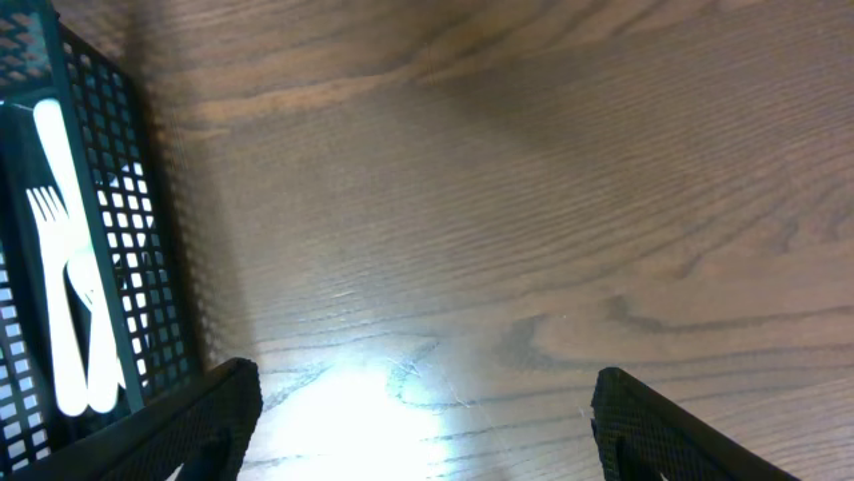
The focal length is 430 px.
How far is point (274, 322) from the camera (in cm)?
31.0
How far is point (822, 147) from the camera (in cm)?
30.4
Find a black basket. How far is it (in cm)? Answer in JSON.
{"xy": [55, 67], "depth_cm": 22.4}
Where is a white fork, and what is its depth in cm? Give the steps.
Position in the image: (48, 211)
Edge pixels: (45, 189), (77, 414)
Size in pixels = sqrt((77 - 45)^2 + (414 - 189)^2) = 227 px
Actual size: about 15.8 cm
Depth = focal length * actual size / size in pixels = 430 * 15.8 / 227 = 29.9 cm
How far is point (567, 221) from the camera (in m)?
0.307
